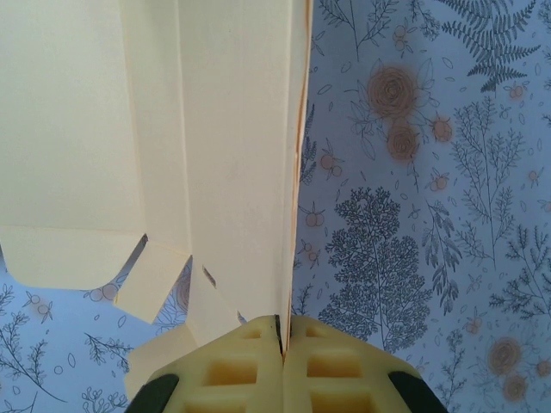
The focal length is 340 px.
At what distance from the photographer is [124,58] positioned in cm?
18.2

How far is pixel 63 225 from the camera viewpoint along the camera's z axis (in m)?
0.203

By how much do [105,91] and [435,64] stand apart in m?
0.250

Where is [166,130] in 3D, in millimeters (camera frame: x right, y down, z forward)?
(-58, -40, 176)

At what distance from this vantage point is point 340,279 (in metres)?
0.284

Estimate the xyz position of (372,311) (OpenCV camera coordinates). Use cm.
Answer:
(8.3, 9.3, 29.5)

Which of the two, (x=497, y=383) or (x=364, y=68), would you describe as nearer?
(x=364, y=68)

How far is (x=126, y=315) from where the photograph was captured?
0.820 ft

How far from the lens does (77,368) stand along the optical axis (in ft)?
0.811

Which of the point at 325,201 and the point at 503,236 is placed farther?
the point at 503,236

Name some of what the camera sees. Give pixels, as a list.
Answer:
- upright panel [215, 155]

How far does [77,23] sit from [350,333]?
0.964ft

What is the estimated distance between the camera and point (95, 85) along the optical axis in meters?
0.187

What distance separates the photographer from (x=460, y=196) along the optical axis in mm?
298

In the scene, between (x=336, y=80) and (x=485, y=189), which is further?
(x=485, y=189)

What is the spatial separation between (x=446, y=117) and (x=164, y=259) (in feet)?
0.826

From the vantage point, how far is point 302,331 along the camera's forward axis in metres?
0.081

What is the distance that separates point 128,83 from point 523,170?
1.102 feet
